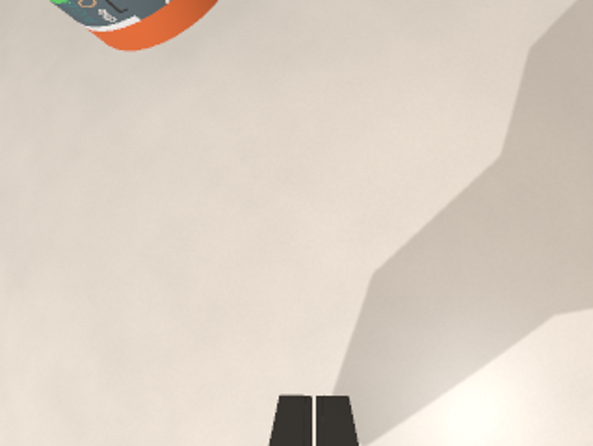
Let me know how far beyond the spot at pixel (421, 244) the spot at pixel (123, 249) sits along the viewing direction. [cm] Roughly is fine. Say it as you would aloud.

Three centimetres.

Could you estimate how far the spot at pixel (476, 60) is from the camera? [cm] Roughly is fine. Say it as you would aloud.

Fourteen centimetres.

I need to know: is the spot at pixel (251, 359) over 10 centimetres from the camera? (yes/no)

Yes.

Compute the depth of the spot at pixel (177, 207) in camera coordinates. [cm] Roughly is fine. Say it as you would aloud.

Sixteen centimetres.

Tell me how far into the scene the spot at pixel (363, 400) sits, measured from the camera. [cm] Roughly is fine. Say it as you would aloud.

Thirteen centimetres.

